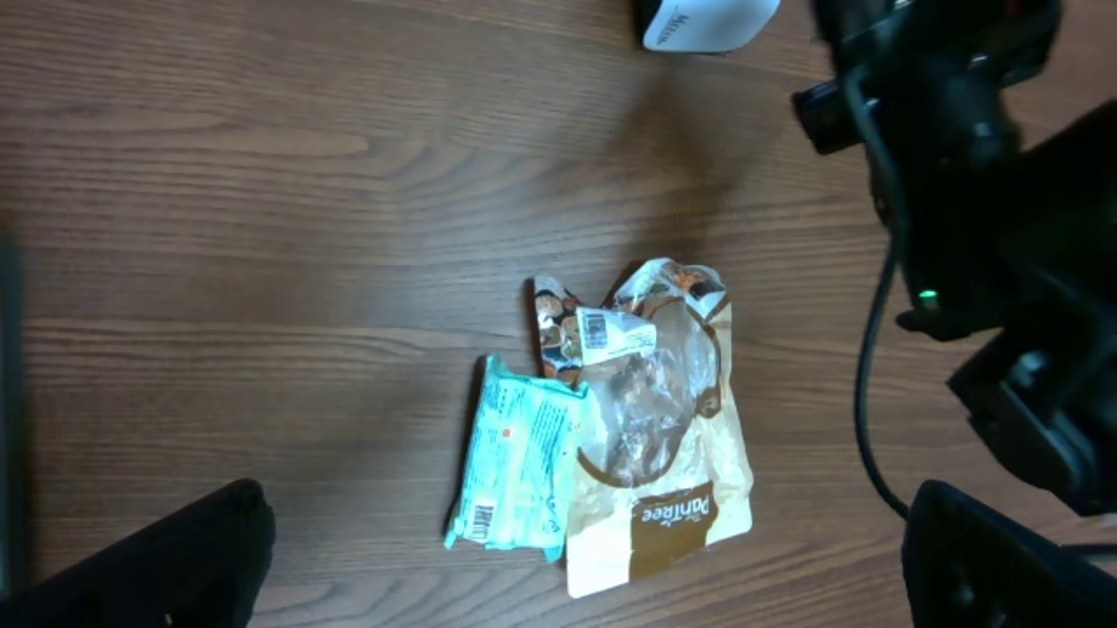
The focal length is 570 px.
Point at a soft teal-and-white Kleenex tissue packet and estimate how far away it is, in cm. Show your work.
Position in the image: (517, 482)
Edge pixels: (503, 548), (542, 378)
Size in pixels = √((542 - 503)² + (548 - 378)²) = 174 px
True size ≈ 11.3 cm
Depth = focal length × true size / size in pixels = 570 × 11.3 / 174 = 37.0 cm
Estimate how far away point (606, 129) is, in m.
0.408
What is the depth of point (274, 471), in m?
0.346
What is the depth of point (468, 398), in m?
0.379
